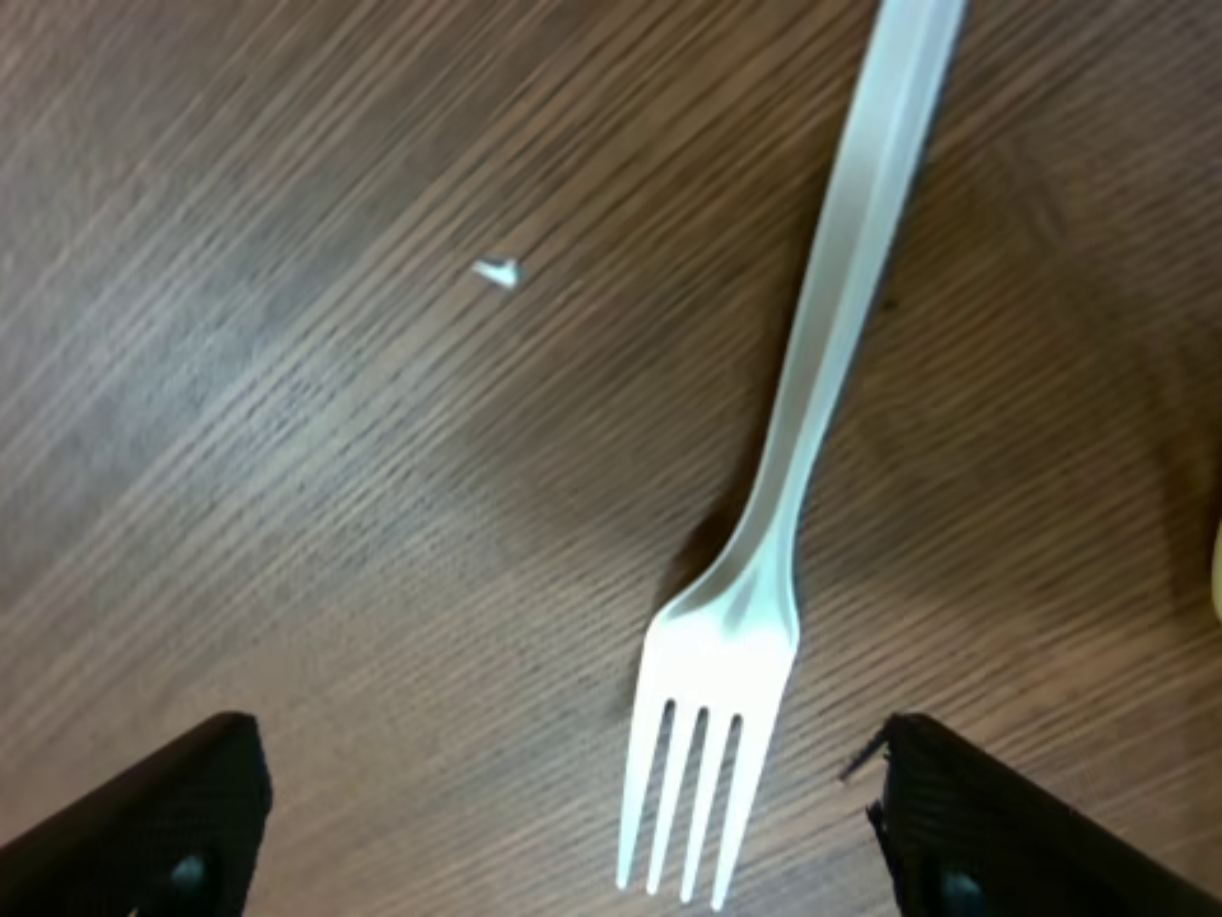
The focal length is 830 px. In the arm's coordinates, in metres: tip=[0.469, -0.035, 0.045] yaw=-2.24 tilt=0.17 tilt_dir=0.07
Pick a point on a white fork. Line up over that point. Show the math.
White fork: at (721, 638)
Where the gripper would land: (609, 549)
Gap right in the image ≈ 0.020 m
Gap up in the image ≈ -0.014 m
Image right, in the arm's axes = (cos(yaw), sin(yaw)) = (cos(-2.24), sin(-2.24)) = (-0.620, -0.784)
Image up, in the arm's axes = (-sin(yaw), cos(yaw)) = (0.784, -0.620)
Move = gap right × image right + gap up × image up = 0.020 × (-0.620, -0.784) + (-0.014) × (0.784, -0.620) = (-0.023, -0.007) m
Goal = tip + move = (0.469, -0.035) + (-0.023, -0.007) = (0.446, -0.042) m
Distance to move = √((-0.023)² + (-0.007)²) = 0.024 m
Lined up already (within 0.02 m)? 0.024 ≥ 0.02, so no
